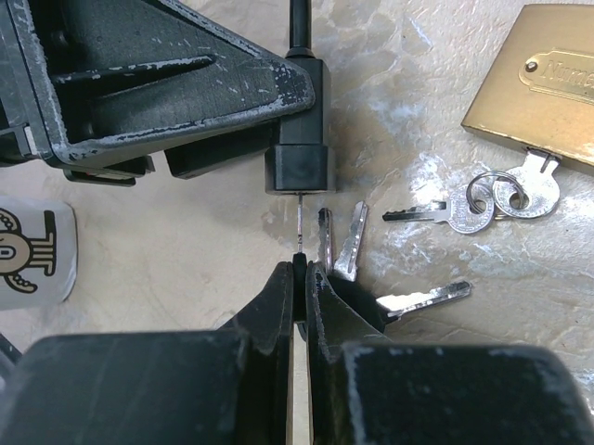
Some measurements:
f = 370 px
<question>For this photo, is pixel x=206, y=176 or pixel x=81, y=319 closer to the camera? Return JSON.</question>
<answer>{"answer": "pixel x=206, y=176"}</answer>
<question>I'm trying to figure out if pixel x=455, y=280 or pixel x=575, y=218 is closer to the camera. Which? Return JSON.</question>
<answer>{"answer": "pixel x=575, y=218"}</answer>
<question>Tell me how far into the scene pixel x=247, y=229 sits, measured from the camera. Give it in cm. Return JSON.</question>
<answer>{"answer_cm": 21.0}</answer>
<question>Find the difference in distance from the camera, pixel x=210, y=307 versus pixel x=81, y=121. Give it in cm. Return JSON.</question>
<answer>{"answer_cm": 10.9}</answer>
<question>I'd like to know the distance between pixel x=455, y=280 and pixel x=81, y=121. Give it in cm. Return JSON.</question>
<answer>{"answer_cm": 14.3}</answer>
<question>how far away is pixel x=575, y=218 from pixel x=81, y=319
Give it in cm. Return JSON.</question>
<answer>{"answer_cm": 36.2}</answer>
